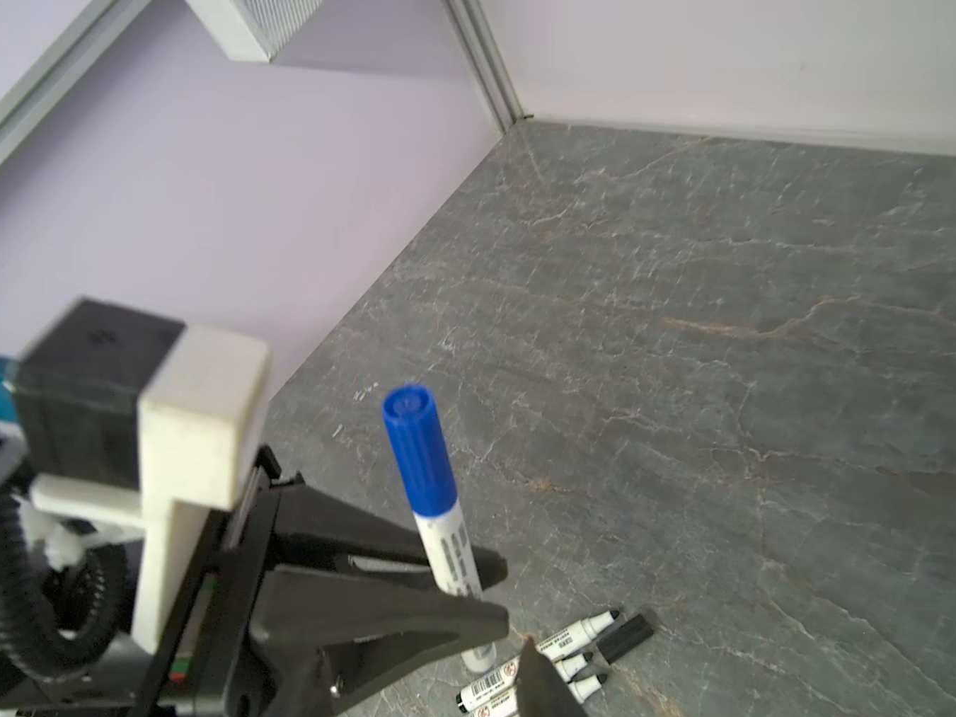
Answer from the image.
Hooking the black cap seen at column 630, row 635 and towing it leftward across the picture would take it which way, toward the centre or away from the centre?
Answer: Toward the centre.
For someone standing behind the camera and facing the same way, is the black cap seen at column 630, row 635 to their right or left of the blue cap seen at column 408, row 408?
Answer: Right.
